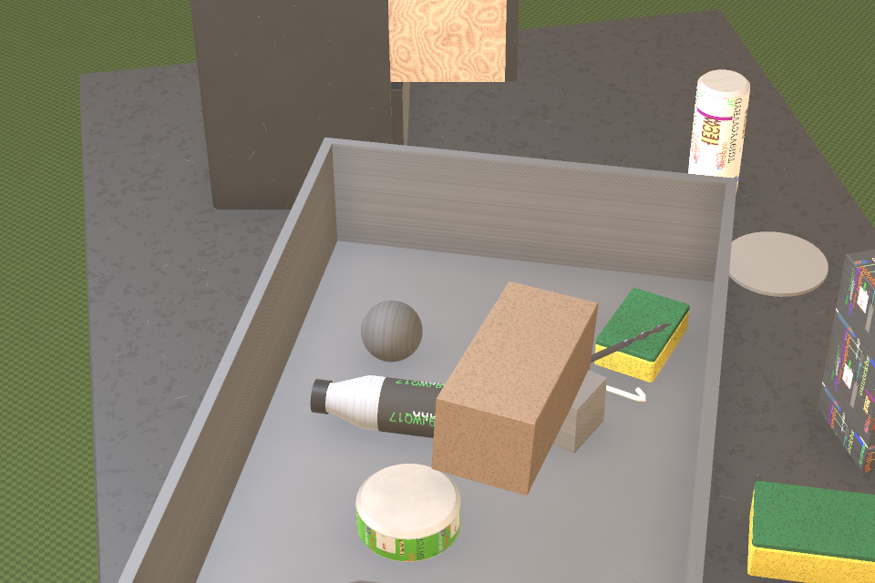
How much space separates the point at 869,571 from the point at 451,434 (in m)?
0.342

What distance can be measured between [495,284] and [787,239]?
1.009ft

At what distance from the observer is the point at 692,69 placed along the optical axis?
1914mm

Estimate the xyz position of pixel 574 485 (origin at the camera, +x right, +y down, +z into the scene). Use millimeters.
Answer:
(116, 164, 1360)

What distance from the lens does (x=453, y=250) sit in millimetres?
1621

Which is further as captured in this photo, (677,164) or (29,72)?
(29,72)

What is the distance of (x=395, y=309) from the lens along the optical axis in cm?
146.2

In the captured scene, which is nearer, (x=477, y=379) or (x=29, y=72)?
(x=477, y=379)

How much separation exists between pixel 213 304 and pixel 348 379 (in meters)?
0.178

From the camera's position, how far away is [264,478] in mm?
1370

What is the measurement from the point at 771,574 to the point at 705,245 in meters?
0.389

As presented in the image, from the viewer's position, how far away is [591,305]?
1.365m

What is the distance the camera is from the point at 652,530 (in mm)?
1319

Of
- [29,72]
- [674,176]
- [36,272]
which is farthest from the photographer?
[29,72]

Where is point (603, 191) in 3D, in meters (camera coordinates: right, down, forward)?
(0.159, -0.096, 1.543)

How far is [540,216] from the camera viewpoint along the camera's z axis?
1574 mm

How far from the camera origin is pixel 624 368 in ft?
4.812
